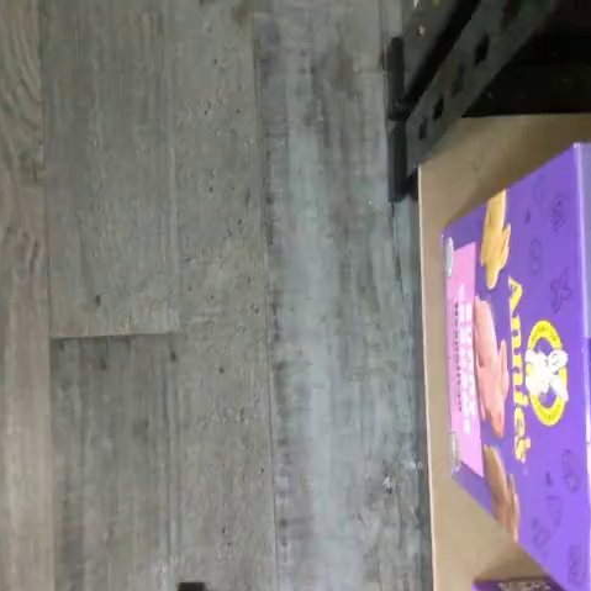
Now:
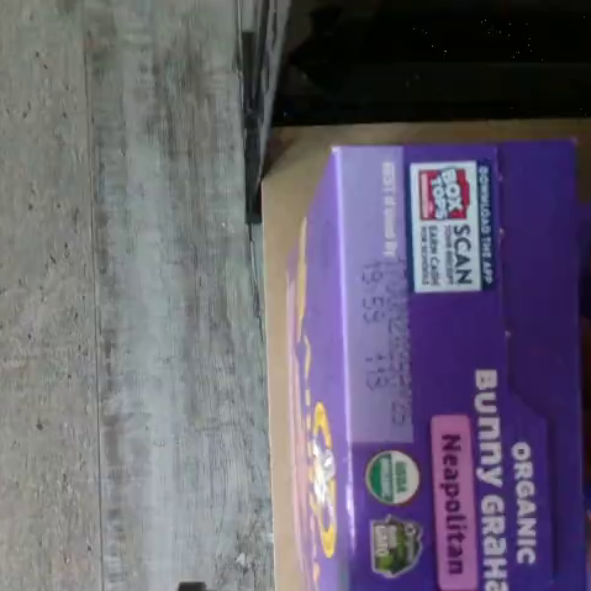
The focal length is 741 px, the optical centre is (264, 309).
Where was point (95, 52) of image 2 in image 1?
[263, 57]
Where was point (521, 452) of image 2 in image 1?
out of view
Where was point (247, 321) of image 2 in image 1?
[390, 283]
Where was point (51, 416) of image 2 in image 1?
[230, 362]
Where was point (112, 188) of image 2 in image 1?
[278, 172]
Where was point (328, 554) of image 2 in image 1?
[551, 422]
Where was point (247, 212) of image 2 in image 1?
[390, 192]
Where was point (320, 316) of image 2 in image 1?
[540, 261]
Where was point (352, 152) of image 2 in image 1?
[589, 147]
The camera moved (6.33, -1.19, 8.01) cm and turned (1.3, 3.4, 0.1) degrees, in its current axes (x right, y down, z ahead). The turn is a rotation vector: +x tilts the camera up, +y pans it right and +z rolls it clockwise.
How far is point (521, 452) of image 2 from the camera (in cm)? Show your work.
Same point in image 1: out of view, so can't triangulate
Depth: about 13.7 cm
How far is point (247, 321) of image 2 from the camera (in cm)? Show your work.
Same point in image 1: (390, 283)
Lens distortion: small
Without the rotation = (390, 283) rotated by (-1.3, -3.4, -0.1) degrees = (345, 300)
Shift in x = 345 - 247 = 98 px
Pixels from centre = 345 - 264 = 81 px
Depth = (focal length * move right - pixels from centre * move ahead) / shift = (741 * 6.33 - 81 * 8.01) / 98 = (4690.53 - 648.81) / 98 = 4041.72 / 98 = 41.2 cm
